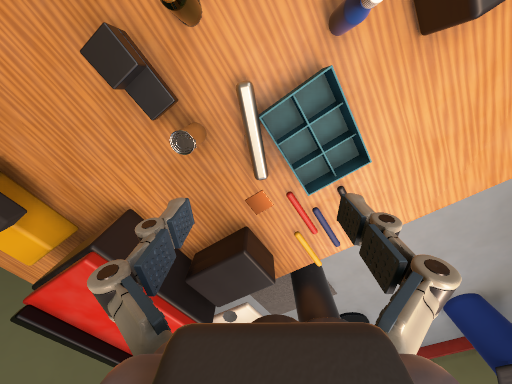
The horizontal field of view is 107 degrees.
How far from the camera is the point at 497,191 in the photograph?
127.9 cm

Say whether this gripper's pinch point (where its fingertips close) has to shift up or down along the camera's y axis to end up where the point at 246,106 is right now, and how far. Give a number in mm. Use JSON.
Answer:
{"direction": "up", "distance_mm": 156}

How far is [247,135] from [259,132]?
2.2cm

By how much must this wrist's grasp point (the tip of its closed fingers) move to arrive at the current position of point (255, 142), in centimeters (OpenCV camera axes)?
(-0.7, -10.3, 21.0)

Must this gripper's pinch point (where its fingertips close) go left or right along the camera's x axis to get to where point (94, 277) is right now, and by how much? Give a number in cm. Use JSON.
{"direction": "left", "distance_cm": 7.2}

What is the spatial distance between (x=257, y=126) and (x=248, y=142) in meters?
0.033

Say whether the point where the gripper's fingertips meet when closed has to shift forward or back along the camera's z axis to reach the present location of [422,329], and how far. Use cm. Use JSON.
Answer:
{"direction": "back", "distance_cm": 7.6}

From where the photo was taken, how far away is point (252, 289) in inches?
17.89

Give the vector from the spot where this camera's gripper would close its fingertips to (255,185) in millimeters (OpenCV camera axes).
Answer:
(-7, -26, 284)

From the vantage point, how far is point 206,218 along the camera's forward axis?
0.468m

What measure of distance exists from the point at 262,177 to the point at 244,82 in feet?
0.553

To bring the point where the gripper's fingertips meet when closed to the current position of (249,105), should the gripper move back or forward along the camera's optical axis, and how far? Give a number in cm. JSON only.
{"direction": "forward", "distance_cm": 18.0}

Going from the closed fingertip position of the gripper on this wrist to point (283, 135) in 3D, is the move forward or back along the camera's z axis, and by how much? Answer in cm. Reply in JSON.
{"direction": "forward", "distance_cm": 22.9}

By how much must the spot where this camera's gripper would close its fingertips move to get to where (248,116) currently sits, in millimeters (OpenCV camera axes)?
(-19, -142, 189)

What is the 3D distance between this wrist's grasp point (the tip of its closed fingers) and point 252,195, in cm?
29.5

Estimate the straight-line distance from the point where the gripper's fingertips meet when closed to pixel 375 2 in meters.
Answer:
0.249

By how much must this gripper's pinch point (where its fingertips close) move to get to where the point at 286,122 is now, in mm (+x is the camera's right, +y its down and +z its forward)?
(51, -142, 218)

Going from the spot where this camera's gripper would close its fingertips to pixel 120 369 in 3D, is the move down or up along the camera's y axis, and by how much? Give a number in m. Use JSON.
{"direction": "down", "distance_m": 0.026}

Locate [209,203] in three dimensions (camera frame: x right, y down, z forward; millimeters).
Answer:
(-109, 27, 448)

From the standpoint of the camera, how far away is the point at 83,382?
56.05 inches
